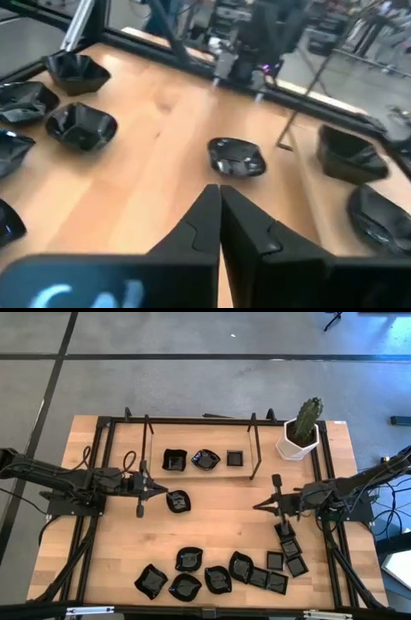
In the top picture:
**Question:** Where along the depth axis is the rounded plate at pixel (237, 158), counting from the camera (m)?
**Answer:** I'd say 0.412 m.

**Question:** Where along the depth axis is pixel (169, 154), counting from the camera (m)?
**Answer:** I'd say 0.402 m.

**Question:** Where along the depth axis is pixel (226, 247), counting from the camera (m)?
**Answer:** I'd say 0.087 m.

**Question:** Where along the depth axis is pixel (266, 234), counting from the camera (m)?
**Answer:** I'd say 0.068 m.

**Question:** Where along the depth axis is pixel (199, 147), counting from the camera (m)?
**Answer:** I'd say 0.438 m.

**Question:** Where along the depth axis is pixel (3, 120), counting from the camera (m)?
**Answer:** I'd say 0.318 m.

